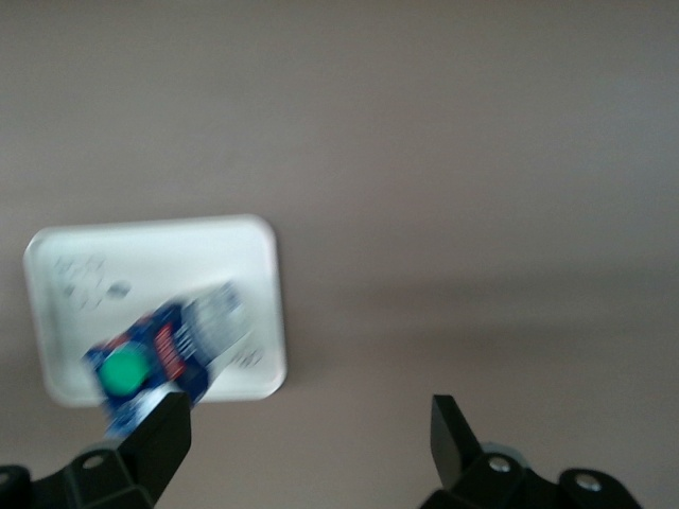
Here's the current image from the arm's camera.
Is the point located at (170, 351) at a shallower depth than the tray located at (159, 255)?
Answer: yep
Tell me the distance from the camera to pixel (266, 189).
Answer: 48.8 centimetres
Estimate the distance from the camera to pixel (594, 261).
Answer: 47.1 centimetres
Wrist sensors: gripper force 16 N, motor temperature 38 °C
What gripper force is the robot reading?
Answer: The gripper force is 16 N.
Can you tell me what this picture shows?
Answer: A clear bottle-like item with a blue label and a green cap lies across a white tray on a plain greyish surface, with two black gripper fingers at the bottom of the view.
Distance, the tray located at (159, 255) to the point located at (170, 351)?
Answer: 20.5 centimetres
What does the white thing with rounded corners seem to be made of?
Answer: Smooth plastic
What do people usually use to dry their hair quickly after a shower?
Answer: A hair dryer
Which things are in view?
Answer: A white tray, a clear bottle-like item with a green cap, and two black gripper fingers.
